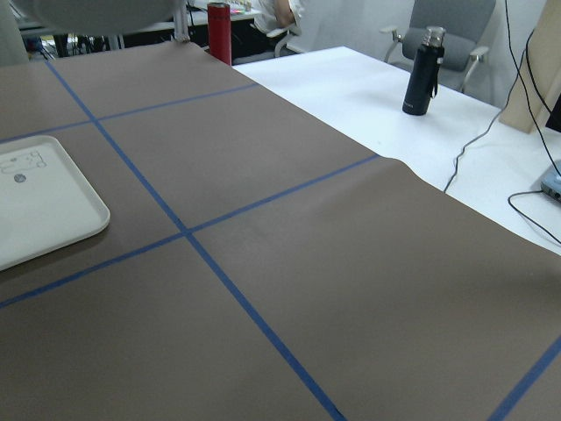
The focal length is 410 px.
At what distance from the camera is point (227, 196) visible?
638mm

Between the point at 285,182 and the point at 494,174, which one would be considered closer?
the point at 285,182

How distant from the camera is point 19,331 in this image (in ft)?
1.397

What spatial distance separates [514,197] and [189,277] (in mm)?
720

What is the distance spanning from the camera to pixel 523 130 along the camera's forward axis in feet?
3.648

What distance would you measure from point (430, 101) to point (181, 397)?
3.794 ft

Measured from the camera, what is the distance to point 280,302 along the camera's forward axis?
477 mm

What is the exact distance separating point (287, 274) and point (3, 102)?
2.457ft

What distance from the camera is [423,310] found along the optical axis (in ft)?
1.574

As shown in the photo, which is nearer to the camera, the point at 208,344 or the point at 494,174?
the point at 208,344

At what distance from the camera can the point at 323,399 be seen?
388 mm

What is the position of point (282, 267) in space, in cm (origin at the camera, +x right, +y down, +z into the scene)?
(0.1, 7.5, 52.2)

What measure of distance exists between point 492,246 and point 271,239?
31.4 centimetres

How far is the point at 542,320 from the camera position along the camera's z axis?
0.477 meters

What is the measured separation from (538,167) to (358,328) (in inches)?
30.44

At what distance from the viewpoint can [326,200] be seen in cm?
64.2

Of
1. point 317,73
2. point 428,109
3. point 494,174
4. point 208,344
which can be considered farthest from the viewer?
point 317,73

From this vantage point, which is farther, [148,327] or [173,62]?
[173,62]

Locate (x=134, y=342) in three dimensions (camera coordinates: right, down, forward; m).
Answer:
(-0.154, 0.140, 0.424)

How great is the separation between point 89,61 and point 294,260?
2.875ft

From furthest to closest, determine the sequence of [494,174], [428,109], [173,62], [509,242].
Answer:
[428,109], [173,62], [494,174], [509,242]

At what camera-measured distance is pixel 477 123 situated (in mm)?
1149

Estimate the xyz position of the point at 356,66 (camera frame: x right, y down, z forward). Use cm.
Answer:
(27.1, -51.9, 147.2)
